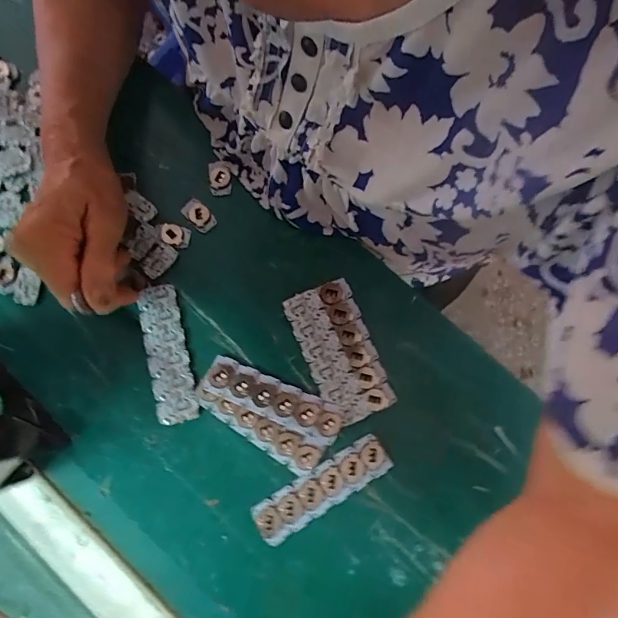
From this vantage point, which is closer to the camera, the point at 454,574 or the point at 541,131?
the point at 541,131

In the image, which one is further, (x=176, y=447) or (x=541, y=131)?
(x=176, y=447)

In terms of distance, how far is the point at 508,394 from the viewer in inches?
13.63

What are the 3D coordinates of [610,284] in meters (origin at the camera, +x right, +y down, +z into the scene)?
(0.125, -0.010, 0.182)

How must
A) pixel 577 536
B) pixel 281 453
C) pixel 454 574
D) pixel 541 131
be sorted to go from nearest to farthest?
1. pixel 541 131
2. pixel 577 536
3. pixel 454 574
4. pixel 281 453

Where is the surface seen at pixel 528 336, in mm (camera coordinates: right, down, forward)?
(564, 70, 1129)

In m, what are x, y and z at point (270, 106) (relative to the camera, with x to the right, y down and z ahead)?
(-0.027, -0.140, 0.303)

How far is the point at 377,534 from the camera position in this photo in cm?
32.8

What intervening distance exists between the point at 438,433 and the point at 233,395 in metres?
0.163

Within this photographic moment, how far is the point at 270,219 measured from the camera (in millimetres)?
370

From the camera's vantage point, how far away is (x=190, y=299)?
35.8 cm

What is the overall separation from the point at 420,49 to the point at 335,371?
8.65 inches

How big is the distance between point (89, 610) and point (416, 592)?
23.9 cm

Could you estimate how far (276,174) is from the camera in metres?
0.338

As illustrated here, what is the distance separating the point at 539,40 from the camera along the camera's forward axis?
17.8 centimetres

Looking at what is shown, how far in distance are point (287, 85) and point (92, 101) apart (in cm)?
16.0

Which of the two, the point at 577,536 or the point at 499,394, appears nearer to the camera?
the point at 577,536

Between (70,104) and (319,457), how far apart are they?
1.056 feet

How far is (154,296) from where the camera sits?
35.5 cm

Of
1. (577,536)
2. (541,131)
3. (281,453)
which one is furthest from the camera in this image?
(281,453)

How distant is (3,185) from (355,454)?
1.205ft

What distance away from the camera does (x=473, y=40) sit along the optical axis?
195 mm

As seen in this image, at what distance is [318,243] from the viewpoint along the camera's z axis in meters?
0.368
